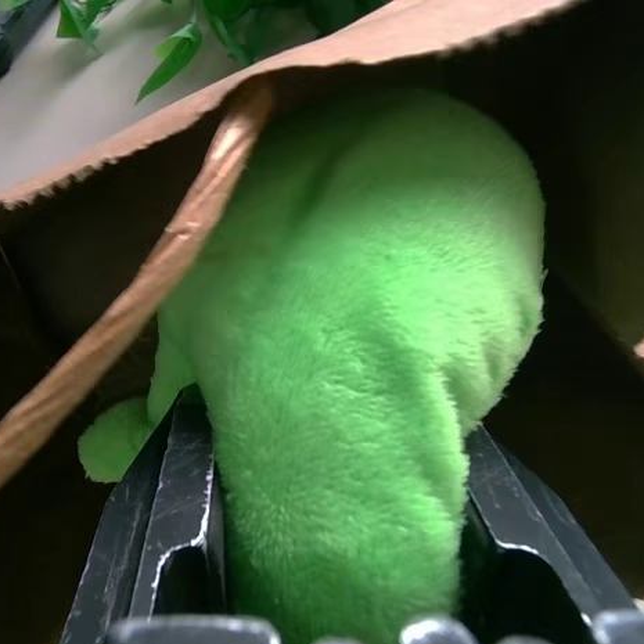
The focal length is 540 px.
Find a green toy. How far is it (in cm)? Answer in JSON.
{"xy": [362, 319], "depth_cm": 6.2}
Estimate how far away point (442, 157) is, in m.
0.07
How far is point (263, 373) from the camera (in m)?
0.06
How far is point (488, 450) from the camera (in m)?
0.07
